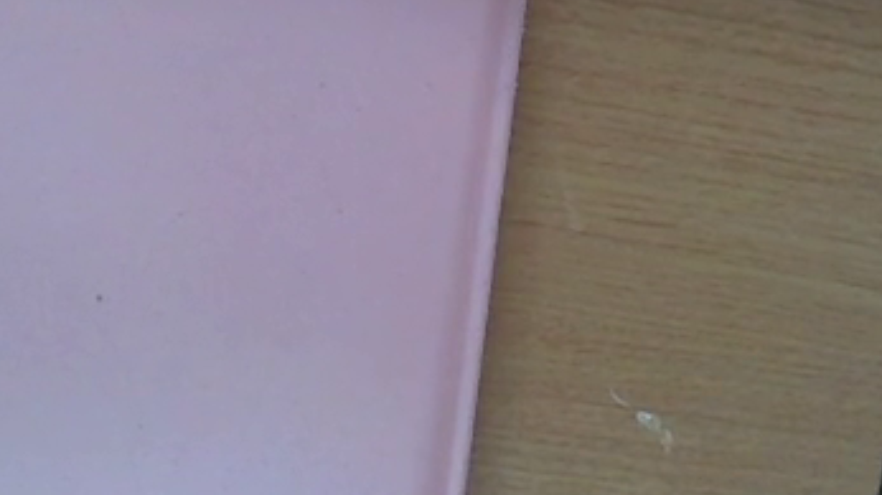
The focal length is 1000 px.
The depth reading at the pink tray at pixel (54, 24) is 7 in.
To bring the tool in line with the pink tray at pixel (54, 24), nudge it left.
